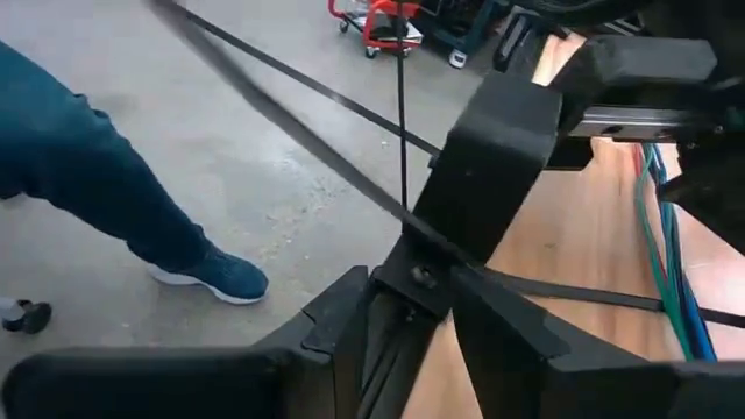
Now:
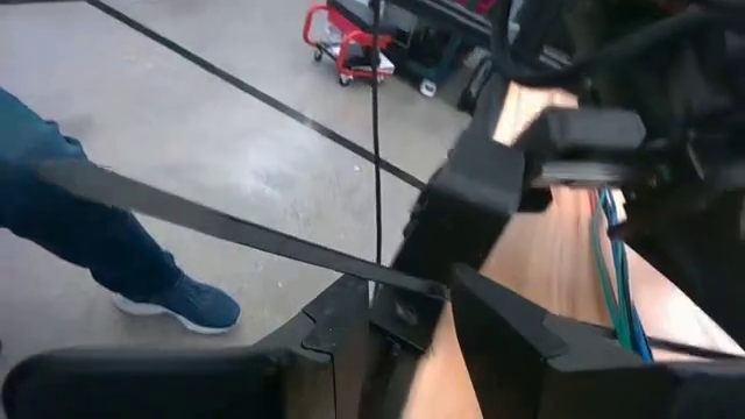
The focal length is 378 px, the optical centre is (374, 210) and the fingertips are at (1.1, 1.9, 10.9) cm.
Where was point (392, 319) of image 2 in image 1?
[407, 281]
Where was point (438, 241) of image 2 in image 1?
[458, 192]
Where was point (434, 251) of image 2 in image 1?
[454, 205]
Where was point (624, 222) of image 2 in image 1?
[679, 177]
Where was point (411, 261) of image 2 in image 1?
[430, 212]
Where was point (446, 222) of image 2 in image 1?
[466, 168]
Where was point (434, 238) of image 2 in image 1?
[454, 186]
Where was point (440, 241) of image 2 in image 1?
[461, 192]
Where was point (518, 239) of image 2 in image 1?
[552, 203]
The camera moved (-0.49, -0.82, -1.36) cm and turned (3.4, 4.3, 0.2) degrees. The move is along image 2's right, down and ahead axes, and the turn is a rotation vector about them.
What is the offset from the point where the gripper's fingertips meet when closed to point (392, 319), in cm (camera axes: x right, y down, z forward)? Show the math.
In image 1: (407, 281)
Lens distortion: small
Corrected for the turn = (407, 281) rotated by (-3.4, -4.3, -0.2) degrees = (379, 304)
Parallax in y = 304 - 319 = -15 px
Pixels from centre = 304 - 210 = 94 px
Depth = (focal length · move down - pixels from centre · move ahead) / parallax = (378 · (-0.82) - 94 · (-1.36)) / (-15) = (-309.96 - (-127.84)) / (-15) = -182.12 / (-15) = 12.1 cm
Right of the camera = (x - centre x) · depth / focal length = (392 - 374) · 12.1 / 378 = 0.6 cm
Down from the camera = (y - centre y) · depth / focal length = (319 - 210) · 12.1 / 378 = 3.5 cm
Offset = (right, down, depth) - fingertips = (0.6, 3.5, 12.1) - (1.1, 1.9, 10.9) = (-0.5, 1.6, 1.2) cm
Between the fingers? no
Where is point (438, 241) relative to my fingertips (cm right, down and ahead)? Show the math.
In image 1: (458, 192)
Lens distortion: small
Corrected for the turn = (458, 192) rotated by (-3.4, -4.3, -0.2) degrees = (429, 214)
Parallax in y = 214 - 241 = -27 px
Pixels from centre = 214 - 210 = 4 px
Depth = (focal length · move down - pixels from centre · move ahead) / parallax = (378 · (-0.82) - 4 · (-1.36)) / (-27) = (-309.96 - (-5.44)) / (-27) = -304.52 / (-27) = 11.3 cm
Right of the camera = (x - centre x) · depth / focal length = (438 - 374) · 11.3 / 378 = 1.9 cm
Down from the camera = (y - centre y) · depth / focal length = (241 - 210) · 11.3 / 378 = 0.9 cm
Offset = (right, down, depth) - fingertips = (1.9, 0.9, 11.3) - (1.1, 1.9, 10.9) = (0.8, -1.0, 0.4) cm
Between the fingers? maybe
